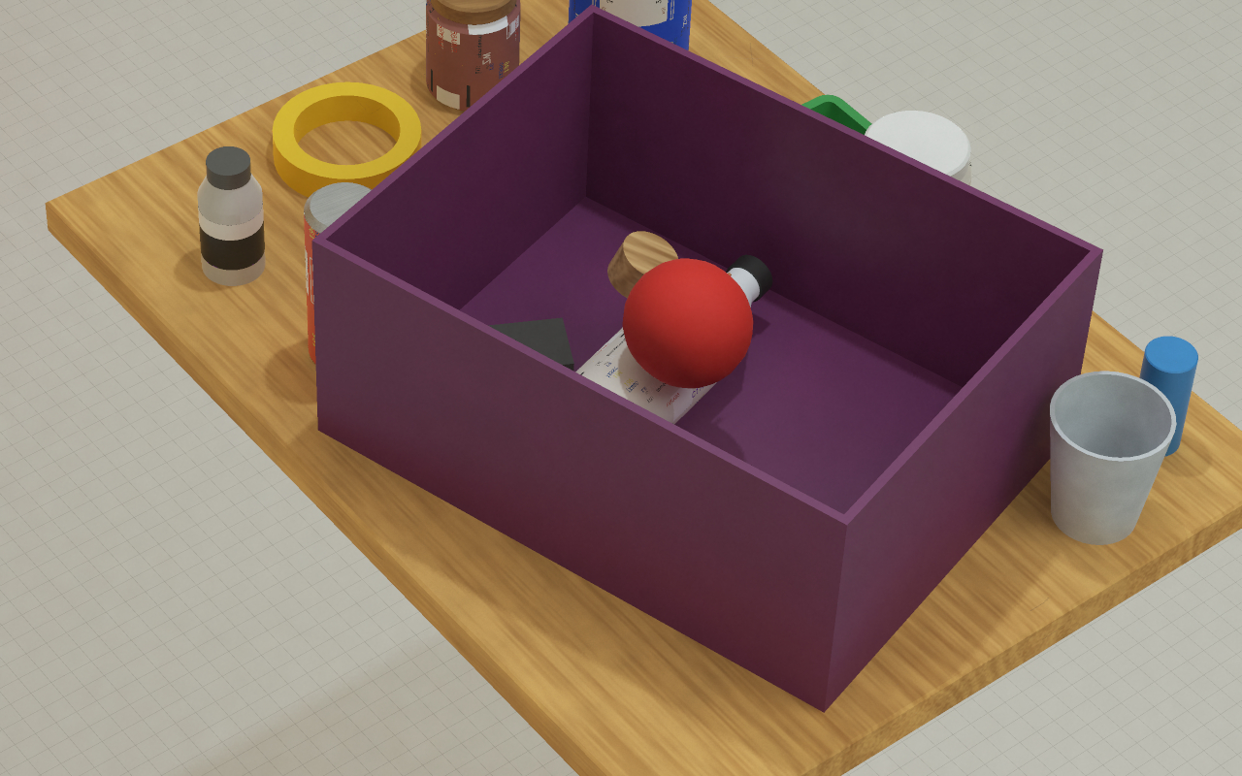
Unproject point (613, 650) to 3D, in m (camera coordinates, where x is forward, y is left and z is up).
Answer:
(2.199, 0.005, -0.164)

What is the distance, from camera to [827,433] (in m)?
2.337

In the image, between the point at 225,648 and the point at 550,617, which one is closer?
the point at 550,617

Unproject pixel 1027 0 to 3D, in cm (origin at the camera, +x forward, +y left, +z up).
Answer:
(417.6, -48.2, 46.0)

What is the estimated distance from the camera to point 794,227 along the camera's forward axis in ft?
7.814

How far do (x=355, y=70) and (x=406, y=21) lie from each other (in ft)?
5.010

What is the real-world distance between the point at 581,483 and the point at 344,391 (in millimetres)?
191

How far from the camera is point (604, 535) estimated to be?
86.65 inches

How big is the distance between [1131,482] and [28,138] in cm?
199.8

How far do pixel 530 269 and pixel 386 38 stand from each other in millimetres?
1685

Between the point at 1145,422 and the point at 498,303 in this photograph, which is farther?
the point at 498,303

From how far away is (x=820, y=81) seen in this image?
4054 mm

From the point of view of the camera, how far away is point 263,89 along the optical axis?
4.006 meters

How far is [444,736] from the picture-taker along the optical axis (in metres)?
3.344

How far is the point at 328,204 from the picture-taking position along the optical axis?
2284 millimetres

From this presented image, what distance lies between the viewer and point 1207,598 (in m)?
3.507

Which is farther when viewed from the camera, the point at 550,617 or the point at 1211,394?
the point at 1211,394

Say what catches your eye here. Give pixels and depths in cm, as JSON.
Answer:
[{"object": "bottle", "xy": [231, 219], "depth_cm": 237.7}, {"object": "cup", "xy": [1105, 453], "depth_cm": 229.9}]
